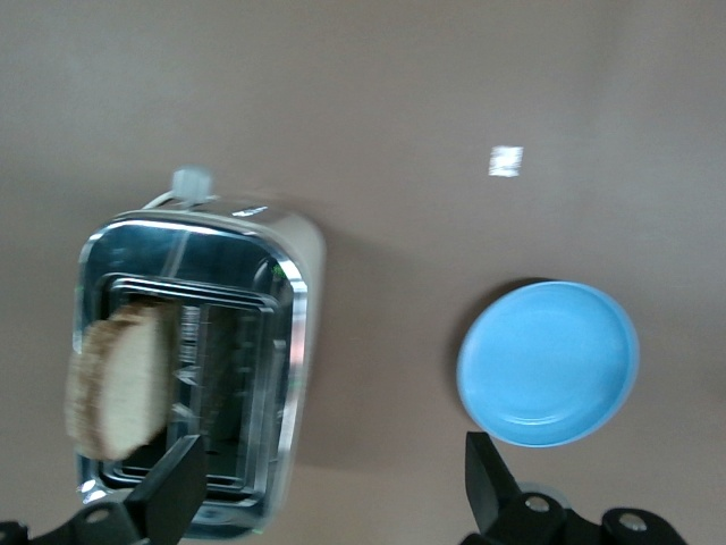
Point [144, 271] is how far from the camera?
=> 28.4 cm
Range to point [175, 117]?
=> 43.0 cm
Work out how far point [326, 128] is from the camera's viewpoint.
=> 43.9 cm
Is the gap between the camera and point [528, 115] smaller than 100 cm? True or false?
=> true
